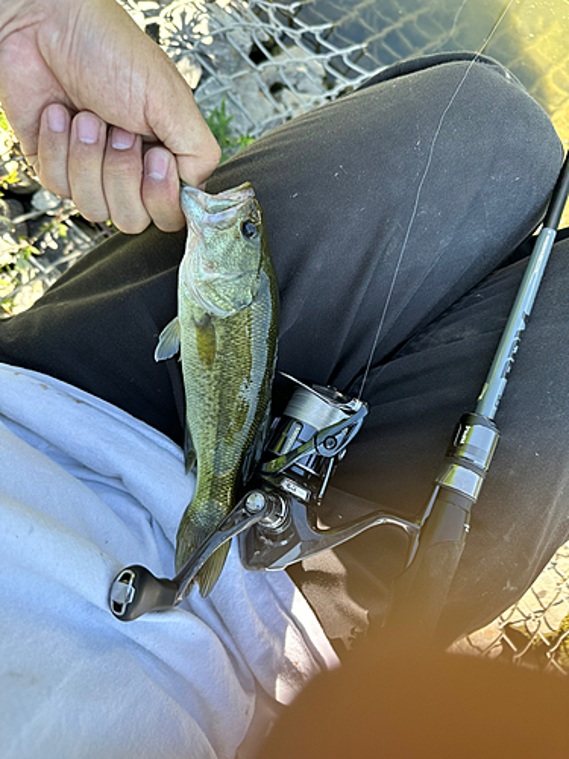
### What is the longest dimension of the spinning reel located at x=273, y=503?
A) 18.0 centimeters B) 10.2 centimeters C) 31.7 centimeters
A

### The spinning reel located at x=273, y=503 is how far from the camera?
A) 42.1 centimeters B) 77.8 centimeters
A

